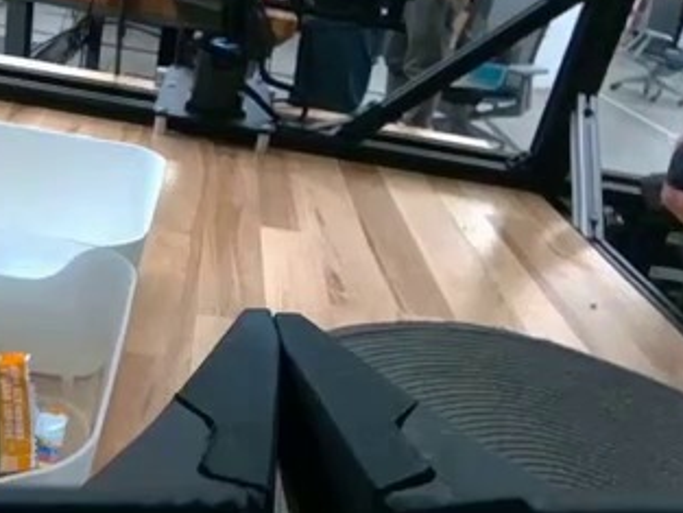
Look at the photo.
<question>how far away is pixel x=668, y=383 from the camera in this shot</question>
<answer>51.0 cm</answer>
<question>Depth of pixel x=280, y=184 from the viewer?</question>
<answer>66.2 cm</answer>
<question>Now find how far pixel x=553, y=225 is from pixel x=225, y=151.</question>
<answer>33.5 cm</answer>
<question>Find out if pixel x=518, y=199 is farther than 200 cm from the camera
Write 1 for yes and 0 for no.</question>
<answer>0</answer>
